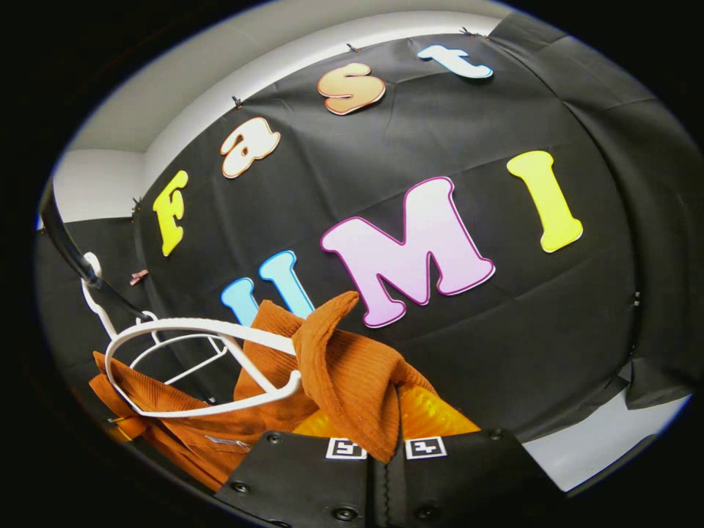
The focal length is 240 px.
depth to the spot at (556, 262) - 0.42 metres.
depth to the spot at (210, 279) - 0.69 metres.
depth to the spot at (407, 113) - 0.53 metres.
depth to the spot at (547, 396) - 0.44 metres.
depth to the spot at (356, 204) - 0.56 metres.
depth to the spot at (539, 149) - 0.41 metres.
